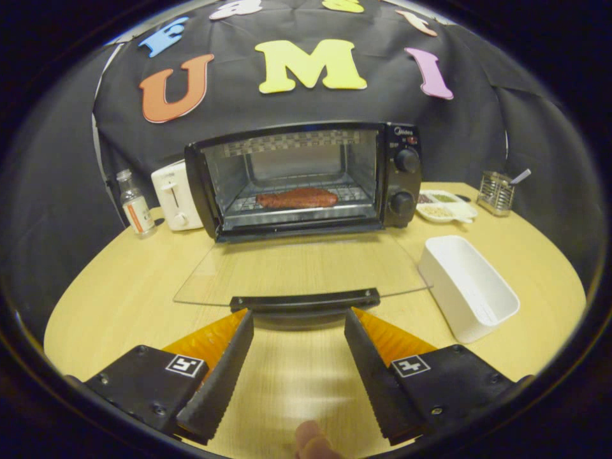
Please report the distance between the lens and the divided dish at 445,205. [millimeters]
The distance between the lens and the divided dish at 445,205 is 361 millimetres.
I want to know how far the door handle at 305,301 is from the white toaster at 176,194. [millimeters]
The 3D distance between the door handle at 305,301 and the white toaster at 176,194 comes to 342 millimetres.
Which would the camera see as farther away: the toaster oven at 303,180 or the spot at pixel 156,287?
Checking the toaster oven at 303,180 against the spot at pixel 156,287, the farther from the camera turns out to be the toaster oven at 303,180.
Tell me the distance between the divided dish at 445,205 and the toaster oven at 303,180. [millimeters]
A string stretched from the divided dish at 445,205 to the toaster oven at 303,180 would measure 329 millimetres.
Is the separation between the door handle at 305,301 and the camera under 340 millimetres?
yes
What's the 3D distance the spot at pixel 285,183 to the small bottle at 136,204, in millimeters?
As the crow flies, the spot at pixel 285,183 to the small bottle at 136,204 is 369 millimetres.
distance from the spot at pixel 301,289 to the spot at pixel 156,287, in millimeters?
Taking depth into account, the spot at pixel 301,289 and the spot at pixel 156,287 are 226 millimetres apart.
